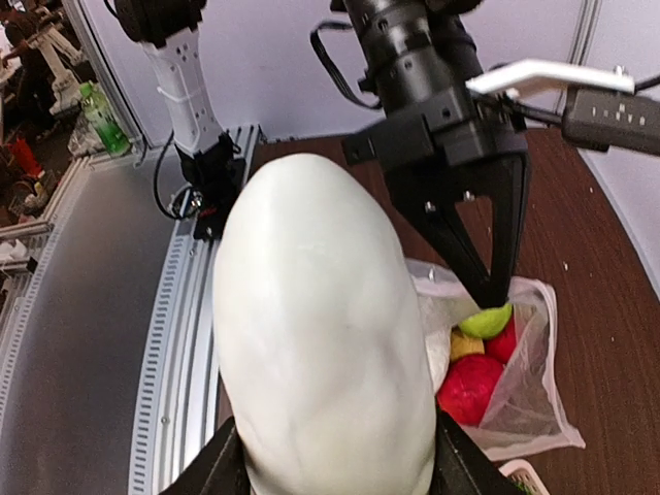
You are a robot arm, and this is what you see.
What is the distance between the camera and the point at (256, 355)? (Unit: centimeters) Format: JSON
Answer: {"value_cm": 6.7}
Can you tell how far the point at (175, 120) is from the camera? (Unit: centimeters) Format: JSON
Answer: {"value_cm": 43.0}
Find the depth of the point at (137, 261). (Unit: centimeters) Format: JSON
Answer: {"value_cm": 55.5}
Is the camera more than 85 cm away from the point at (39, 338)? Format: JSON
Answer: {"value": false}
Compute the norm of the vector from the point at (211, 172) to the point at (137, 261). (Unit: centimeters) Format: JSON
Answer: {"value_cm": 21.6}
